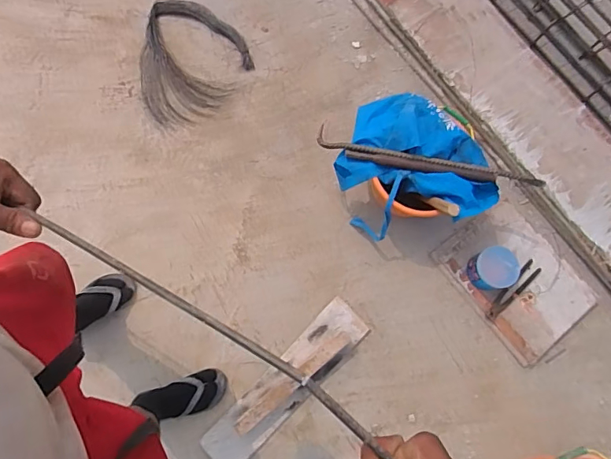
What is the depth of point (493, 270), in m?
1.312
